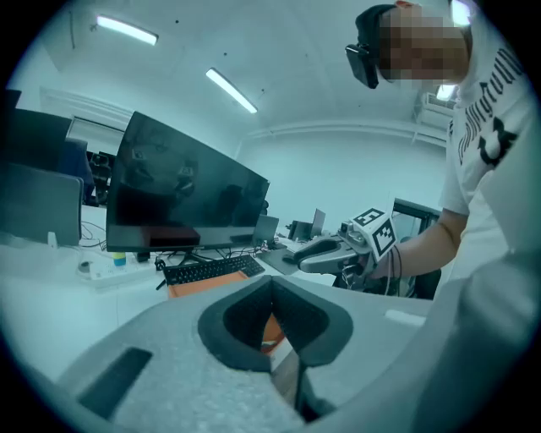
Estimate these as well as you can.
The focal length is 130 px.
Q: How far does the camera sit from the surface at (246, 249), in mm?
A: Estimated at 852 millimeters.
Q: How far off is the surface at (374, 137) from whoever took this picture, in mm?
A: 1839 millimeters or so.
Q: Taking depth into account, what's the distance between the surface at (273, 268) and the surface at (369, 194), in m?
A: roughly 2.159 meters
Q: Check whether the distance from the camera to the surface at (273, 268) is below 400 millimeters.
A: no
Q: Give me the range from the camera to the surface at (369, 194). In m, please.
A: The surface at (369, 194) sits about 1.861 meters away.
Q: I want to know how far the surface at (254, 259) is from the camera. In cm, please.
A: The camera is 68.5 centimeters from the surface at (254, 259).
